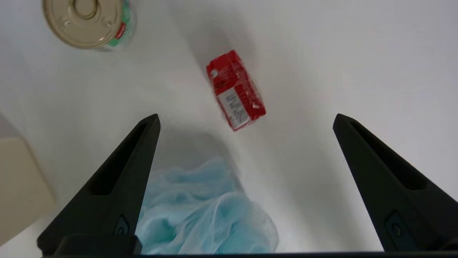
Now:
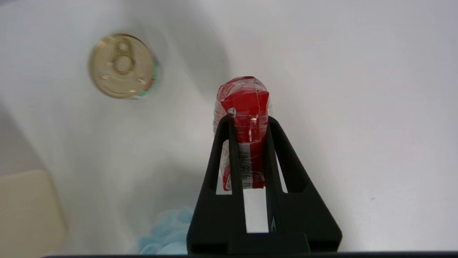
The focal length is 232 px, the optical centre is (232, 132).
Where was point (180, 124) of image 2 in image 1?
[163, 78]
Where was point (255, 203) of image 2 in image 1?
[250, 160]
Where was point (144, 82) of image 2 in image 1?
[114, 28]
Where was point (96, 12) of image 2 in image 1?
out of view
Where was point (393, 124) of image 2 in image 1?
[403, 66]
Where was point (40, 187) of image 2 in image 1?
[18, 156]
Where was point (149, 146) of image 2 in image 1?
[130, 104]
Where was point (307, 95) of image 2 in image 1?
[305, 37]
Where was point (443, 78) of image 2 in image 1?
out of view
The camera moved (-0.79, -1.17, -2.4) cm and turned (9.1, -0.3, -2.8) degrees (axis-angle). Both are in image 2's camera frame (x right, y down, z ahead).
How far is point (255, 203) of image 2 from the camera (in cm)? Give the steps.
Match in image 1: (250, 160)
Lens distortion: small
Corrected for the turn = (250, 160) rotated by (-9.1, 0.3, 2.8) degrees = (249, 199)
Disparity in x = 249 - 255 = -6 px, too small to triangulate
Depth ≈ 26.4 cm
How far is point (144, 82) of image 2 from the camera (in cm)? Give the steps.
Match in image 1: (114, 28)
Lens distortion: small
Corrected for the turn = (114, 28) rotated by (-9.1, 0.3, 2.8) degrees = (126, 65)
Disparity in x = 126 - 144 = -18 px
Pixels from centre = 126 - 232 = -106 px
Depth = (focal length * move right - pixels from centre * move ahead) / disparity = (232 * (-0.79) - (-106) * (-2.4)) / (-18) = (-183.28 - 254.4) / (-18) = -437.68 / (-18) = 24.3 cm
